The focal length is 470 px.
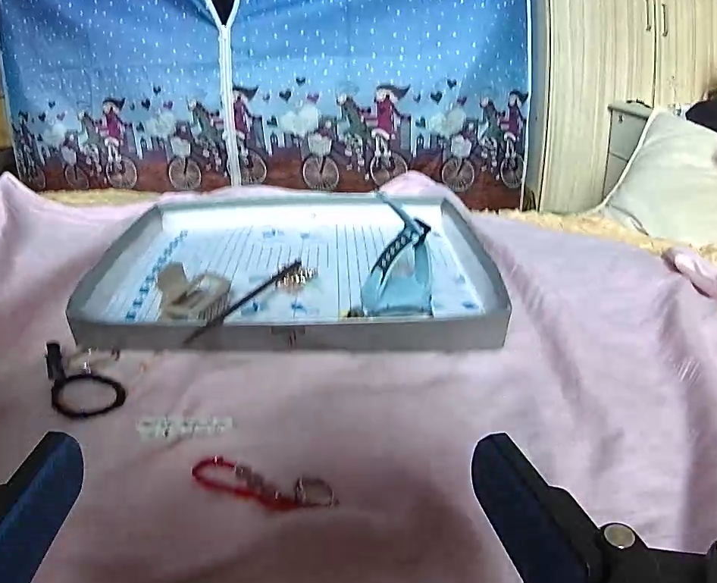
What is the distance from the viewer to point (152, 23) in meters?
0.968

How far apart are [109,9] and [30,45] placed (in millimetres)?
293

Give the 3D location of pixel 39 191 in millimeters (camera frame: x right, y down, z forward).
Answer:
(-983, -328, 1189)

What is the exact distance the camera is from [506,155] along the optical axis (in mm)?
1172

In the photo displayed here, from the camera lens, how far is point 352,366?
0.318 meters

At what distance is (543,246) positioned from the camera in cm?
51.1

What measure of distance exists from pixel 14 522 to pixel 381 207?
0.505 m

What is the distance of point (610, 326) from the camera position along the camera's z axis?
0.344 m

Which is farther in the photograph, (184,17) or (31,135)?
(31,135)

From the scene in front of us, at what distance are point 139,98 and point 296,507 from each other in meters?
1.179

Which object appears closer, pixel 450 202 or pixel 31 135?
pixel 450 202

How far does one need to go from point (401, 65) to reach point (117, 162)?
2.639 ft

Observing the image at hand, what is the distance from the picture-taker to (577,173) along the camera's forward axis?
1.205 meters

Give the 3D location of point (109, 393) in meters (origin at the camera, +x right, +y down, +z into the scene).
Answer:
(-0.167, 0.069, 0.278)

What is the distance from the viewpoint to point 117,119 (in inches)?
42.55

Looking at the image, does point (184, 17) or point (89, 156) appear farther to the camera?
point (89, 156)

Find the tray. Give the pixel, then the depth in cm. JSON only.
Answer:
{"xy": [285, 336], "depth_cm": 32.1}

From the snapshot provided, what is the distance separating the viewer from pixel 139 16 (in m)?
0.958
